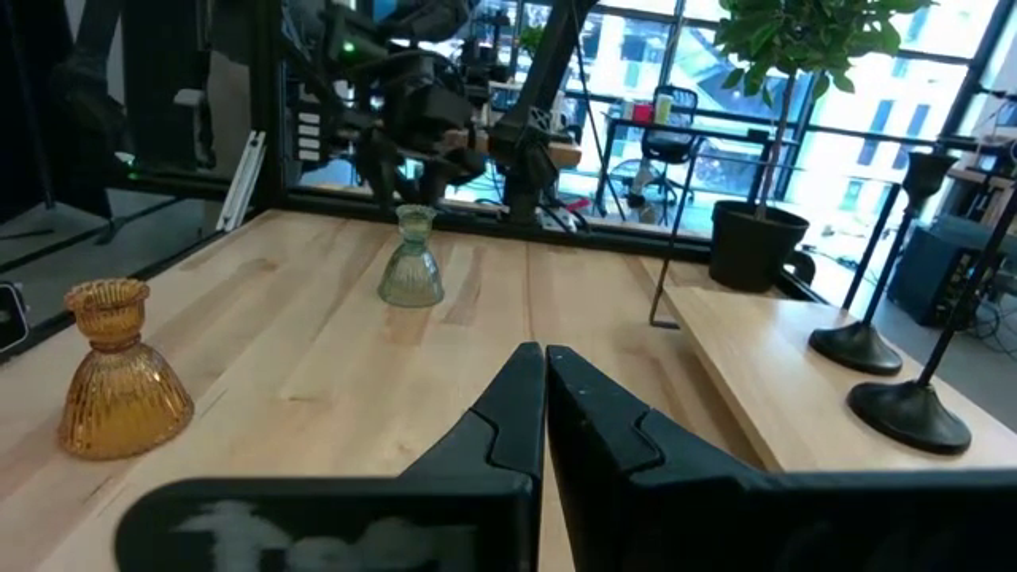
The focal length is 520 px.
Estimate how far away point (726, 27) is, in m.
0.627
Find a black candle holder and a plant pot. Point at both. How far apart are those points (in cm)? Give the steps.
Black candle holder: at (852, 347), depth ≈ 44.1 cm
Plant pot: at (754, 243), depth ≈ 67.0 cm
Offset across the image ≈ 11.0 cm
Depth offset = 67.0 − 44.1 = 22.9 cm
Distance = √(offset across the image² + depth offset²) = √(11.0² + 22.9²) = 25.4 cm
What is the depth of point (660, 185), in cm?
363.8
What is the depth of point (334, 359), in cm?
42.0
